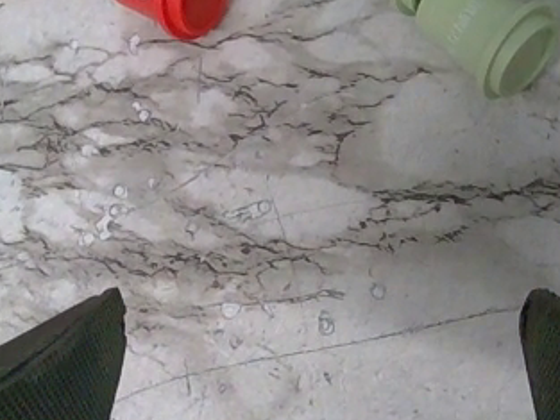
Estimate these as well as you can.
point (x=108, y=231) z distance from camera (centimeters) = 28.0
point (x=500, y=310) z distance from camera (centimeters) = 23.9
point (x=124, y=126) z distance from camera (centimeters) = 29.0
